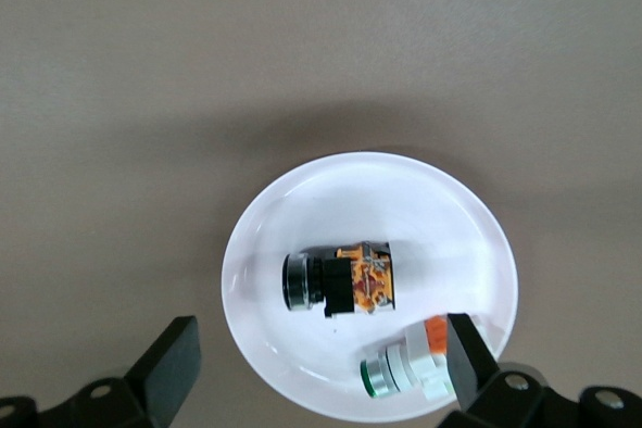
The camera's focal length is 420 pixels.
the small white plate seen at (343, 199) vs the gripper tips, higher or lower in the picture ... higher
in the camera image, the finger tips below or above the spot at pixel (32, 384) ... above
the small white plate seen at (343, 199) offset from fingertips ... right: 8 mm / up: 27 mm / forward: 115 mm
